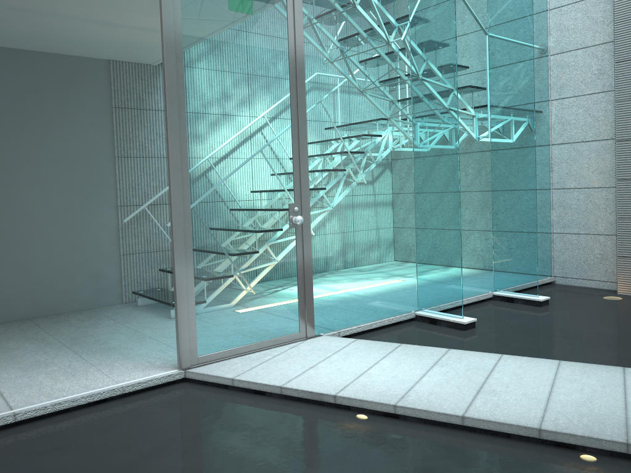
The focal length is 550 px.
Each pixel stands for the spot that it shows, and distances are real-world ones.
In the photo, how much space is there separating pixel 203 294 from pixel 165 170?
2.21 m

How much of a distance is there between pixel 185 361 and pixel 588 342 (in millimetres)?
2271

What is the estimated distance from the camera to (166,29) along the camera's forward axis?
8.71 ft

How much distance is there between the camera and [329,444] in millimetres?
2000

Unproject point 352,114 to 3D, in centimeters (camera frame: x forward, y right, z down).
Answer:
(344, 23, -65)

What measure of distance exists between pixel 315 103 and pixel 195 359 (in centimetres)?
160

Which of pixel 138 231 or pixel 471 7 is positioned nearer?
pixel 471 7

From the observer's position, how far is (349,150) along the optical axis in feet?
11.3

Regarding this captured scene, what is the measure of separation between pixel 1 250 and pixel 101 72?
62.1 inches

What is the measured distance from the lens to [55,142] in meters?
4.19

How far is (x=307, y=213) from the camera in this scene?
10.6 feet

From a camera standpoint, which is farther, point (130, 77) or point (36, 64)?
point (130, 77)

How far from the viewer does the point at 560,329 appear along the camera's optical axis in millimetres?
3455

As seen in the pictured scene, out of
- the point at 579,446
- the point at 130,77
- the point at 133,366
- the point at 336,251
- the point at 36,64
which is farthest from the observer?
the point at 130,77

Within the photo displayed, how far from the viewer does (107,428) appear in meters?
2.21

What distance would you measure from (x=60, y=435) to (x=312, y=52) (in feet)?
7.70

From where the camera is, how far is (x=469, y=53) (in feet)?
13.8

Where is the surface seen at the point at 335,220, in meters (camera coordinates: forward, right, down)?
(3.36, 0.12, 0.02)

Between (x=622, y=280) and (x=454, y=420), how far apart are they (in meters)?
3.05

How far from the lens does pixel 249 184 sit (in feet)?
9.77

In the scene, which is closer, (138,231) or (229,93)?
(229,93)

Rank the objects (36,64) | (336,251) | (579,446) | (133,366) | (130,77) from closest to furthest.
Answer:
1. (579,446)
2. (133,366)
3. (336,251)
4. (36,64)
5. (130,77)

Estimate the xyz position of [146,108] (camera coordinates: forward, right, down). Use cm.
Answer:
(463, -143, -92)
